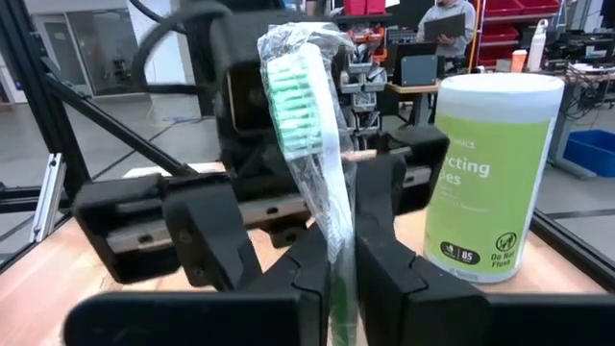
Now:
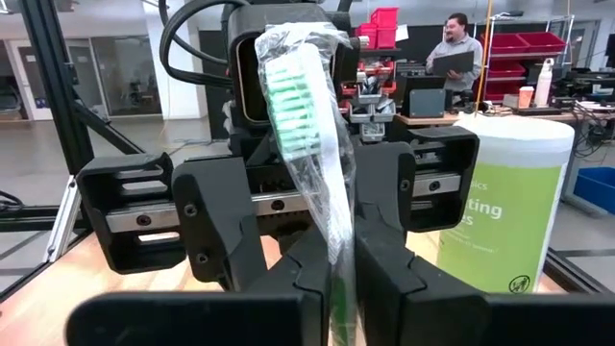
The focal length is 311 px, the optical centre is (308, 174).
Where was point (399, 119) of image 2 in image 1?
[390, 88]
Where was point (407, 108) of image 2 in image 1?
[399, 76]
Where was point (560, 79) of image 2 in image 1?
[554, 41]
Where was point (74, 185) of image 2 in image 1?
[55, 163]
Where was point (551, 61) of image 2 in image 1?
[545, 22]
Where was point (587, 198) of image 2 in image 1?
[576, 161]
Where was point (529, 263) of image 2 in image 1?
[516, 222]
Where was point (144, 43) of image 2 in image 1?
[124, 18]
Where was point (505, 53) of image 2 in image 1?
[499, 16]
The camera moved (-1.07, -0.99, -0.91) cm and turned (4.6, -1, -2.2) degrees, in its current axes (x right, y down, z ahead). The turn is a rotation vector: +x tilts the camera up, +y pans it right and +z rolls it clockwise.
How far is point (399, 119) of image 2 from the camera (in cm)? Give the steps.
Match in image 1: (390, 88)
Lens distortion: small
With the camera's turn undone = (390, 88) rotated by (-4.6, 1, 2.2) degrees = (397, 117)
Disparity in x = 397 - 399 = -2 px, too small to triangulate
Depth ~ 213.0 cm
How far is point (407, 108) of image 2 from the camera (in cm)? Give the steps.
Match in image 1: (399, 76)
Lens distortion: small
With the camera's turn undone = (399, 76) rotated by (-4.6, 1, 2.2) degrees = (406, 106)
Disparity in y = 106 - 108 = -2 px, too small to triangulate
Depth ~ 206.6 cm
